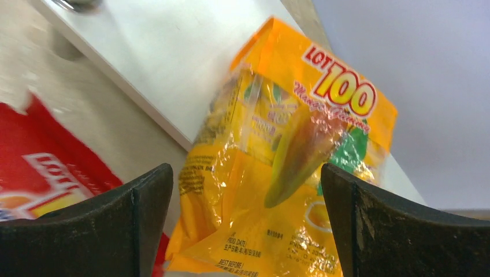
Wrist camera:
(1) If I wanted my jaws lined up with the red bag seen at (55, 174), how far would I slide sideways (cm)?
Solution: left 9.4
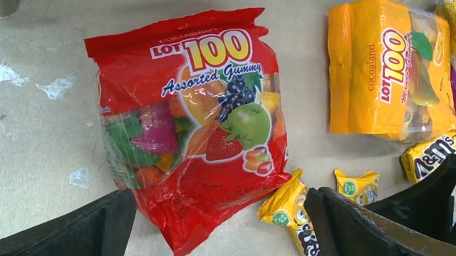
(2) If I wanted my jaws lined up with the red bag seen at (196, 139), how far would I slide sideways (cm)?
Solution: left 2.0
